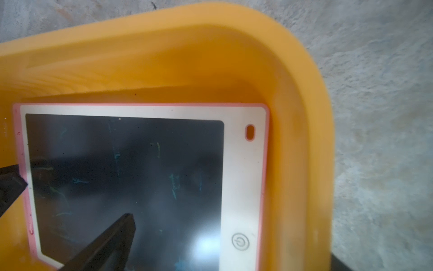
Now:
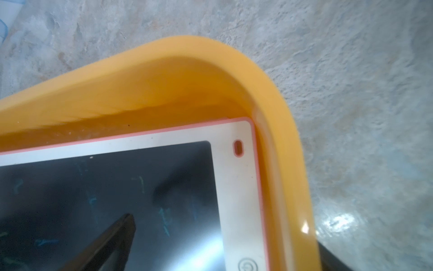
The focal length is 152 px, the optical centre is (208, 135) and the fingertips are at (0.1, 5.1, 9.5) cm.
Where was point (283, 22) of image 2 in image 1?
[367, 5]
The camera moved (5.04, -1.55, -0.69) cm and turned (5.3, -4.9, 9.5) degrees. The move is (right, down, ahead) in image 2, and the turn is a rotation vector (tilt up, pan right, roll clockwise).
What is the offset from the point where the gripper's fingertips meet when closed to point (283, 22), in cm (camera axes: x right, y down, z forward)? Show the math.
Same point in image 1: (367, 5)
Lens distortion: small
With the camera's turn undone = (367, 5) rotated by (-5.3, 4.9, -9.5) degrees = (358, -7)
Parallax in x = 358 − 283 = 75 px
Pixels from centre = 358 − 208 = 150 px
Depth = (focal length × move right − pixels from centre × move ahead) ÷ parallax = (152 × 5.04 − 150 × (-0.69)) ÷ 75 = (766.08 − (-103.5)) ÷ 75 = 869.58 ÷ 75 = 11.6 cm
Right of the camera ≈ 5.8 cm
Down from the camera ≈ -8.0 cm
From the fingertips = (right, down, depth) − fingertips = (5.8, -8.0, 11.6) − (0.1, 5.1, 9.5) = (5.7, -13.1, 2.1) cm
Between the fingers? no
